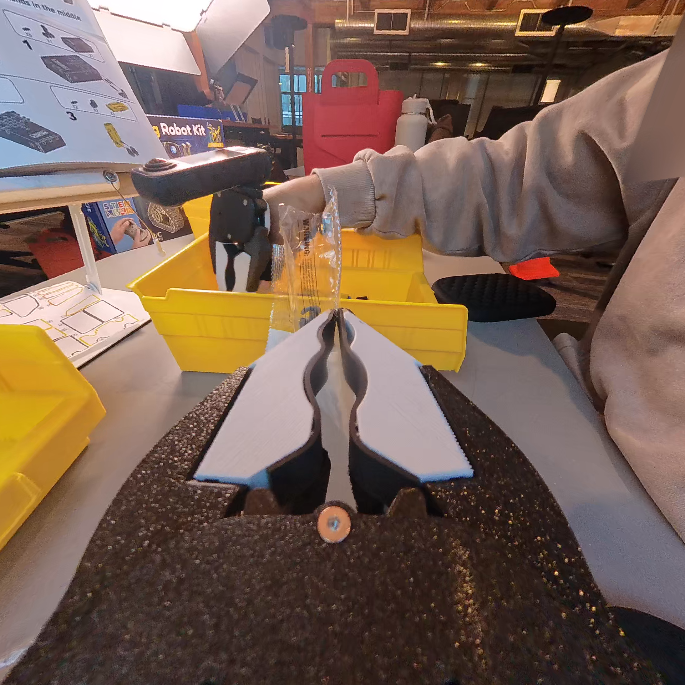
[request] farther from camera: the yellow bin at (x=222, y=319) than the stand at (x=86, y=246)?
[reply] no
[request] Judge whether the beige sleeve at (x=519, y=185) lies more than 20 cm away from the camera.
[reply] yes
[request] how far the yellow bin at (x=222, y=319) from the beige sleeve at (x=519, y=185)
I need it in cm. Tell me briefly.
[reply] 36.6 cm or so.
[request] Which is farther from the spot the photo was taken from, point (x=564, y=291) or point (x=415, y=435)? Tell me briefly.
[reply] Point (x=564, y=291), by depth.
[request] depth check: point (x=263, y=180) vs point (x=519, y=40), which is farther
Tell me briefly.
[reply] That would be point (x=519, y=40).
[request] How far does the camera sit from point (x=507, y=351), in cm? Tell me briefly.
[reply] Its depth is about 36.1 cm.
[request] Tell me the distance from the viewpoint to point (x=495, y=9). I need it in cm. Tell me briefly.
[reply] Looks like 484.9 cm.
